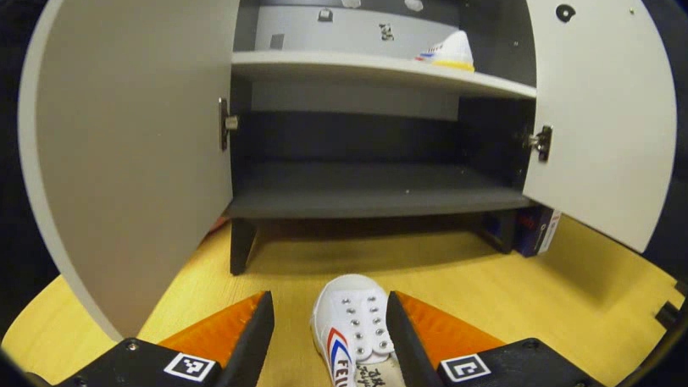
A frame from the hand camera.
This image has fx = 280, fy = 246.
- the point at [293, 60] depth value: 269 millimeters
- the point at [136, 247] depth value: 120 millimeters
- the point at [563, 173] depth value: 296 millimeters
